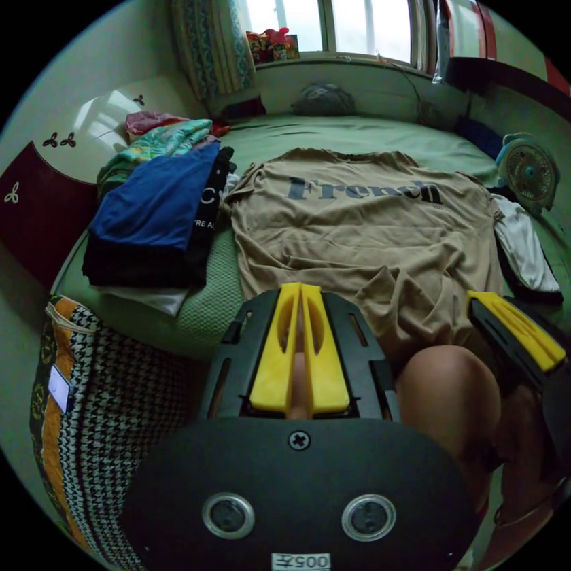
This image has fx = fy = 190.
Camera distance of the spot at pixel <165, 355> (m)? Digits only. 0.752
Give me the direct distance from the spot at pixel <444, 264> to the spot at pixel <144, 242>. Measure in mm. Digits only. 768
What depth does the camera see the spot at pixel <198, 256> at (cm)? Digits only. 47.6
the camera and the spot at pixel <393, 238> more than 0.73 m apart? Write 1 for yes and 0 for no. 0
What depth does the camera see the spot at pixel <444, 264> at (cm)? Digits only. 36.6
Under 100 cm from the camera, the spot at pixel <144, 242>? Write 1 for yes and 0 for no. 1
